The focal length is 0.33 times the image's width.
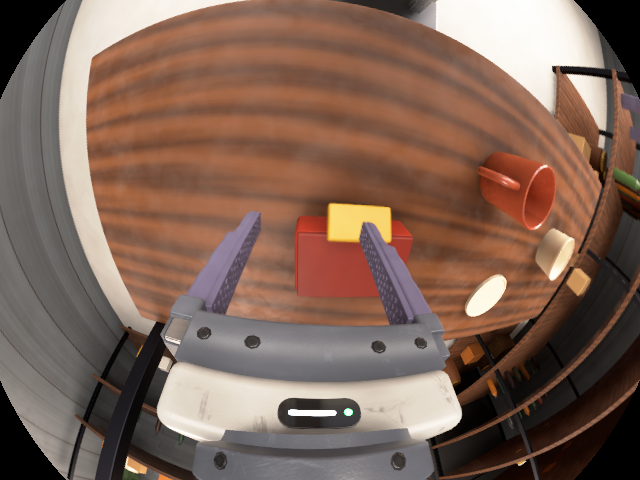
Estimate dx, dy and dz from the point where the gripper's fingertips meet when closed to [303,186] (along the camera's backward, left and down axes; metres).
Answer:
(-0.081, 0.013, -0.053)

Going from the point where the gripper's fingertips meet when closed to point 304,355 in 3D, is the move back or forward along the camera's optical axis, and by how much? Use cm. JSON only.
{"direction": "back", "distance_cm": 11.6}

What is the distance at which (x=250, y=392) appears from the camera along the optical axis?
0.039 m

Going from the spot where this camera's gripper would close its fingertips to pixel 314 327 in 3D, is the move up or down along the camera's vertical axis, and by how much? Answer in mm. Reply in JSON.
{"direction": "down", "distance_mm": 38}

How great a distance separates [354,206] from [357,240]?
1.43 inches

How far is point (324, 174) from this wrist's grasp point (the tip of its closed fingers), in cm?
10.0

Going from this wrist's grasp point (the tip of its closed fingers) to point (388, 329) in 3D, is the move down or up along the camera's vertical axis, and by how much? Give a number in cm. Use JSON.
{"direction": "down", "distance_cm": 4.1}

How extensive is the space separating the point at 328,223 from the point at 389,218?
67 millimetres

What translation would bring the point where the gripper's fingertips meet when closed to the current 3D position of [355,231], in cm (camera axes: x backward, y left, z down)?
(-4.9, -4.4, 0.3)

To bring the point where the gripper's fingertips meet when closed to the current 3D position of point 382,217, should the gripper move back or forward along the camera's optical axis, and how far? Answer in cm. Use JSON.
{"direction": "forward", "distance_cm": 5.2}

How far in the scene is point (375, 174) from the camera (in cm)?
24.3

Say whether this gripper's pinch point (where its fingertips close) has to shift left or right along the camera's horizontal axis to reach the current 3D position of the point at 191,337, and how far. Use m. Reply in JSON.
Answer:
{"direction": "left", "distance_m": 0.030}

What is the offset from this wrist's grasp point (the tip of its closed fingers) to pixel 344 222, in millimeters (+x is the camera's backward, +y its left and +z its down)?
(-49, -32, -7)

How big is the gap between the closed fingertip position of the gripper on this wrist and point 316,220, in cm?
8.5

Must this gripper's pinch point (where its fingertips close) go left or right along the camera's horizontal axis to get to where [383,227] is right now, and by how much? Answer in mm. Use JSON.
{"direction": "right", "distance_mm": 75}

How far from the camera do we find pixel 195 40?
141mm

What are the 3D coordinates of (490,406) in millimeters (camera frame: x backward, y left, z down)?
(-1783, -2713, 2649)

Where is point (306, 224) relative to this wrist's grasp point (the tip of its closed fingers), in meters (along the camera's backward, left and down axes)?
(-0.073, 0.008, -0.006)

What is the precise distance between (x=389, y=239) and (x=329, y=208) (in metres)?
0.072

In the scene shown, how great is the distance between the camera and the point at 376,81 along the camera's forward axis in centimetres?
18.6
